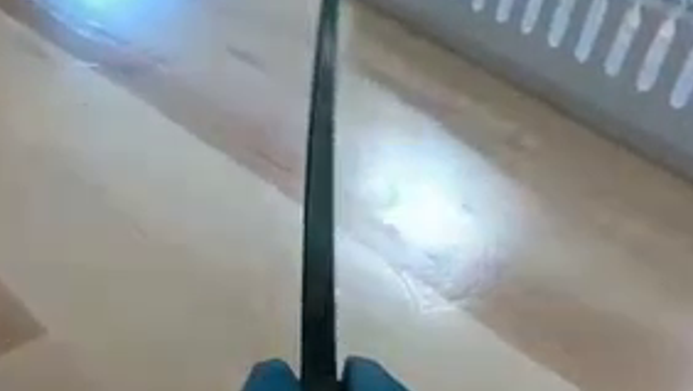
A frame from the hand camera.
Prompt: how far apart the surface at (357, 79) and the surface at (35, 67)
Response: roughly 0.132 meters

Prompt: At what distance from the camera does the surface at (514, 389) appear?
Response: roughly 0.200 meters

Prompt: Where along the depth axis is the surface at (357, 79), counting from the camera?
Response: roughly 0.336 meters

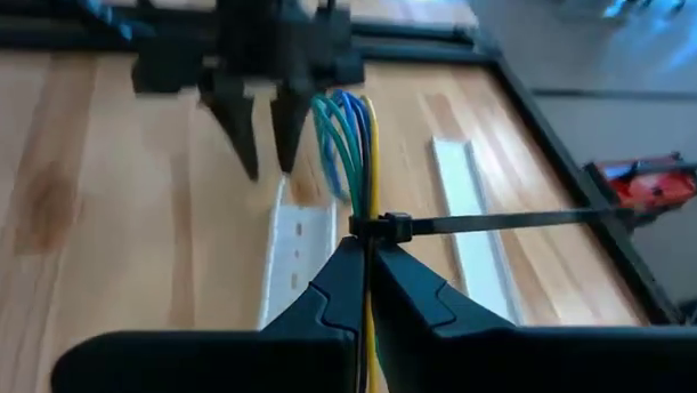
Prompt: how far apart the surface at (672, 313) and the surface at (173, 162)
Response: roughly 0.503 meters

Prompt: At what distance from the camera does the surface at (672, 313) appear?
Response: roughly 0.366 meters

Prompt: Where along the depth axis is the surface at (131, 17), counting from the camera?
Response: roughly 0.421 meters

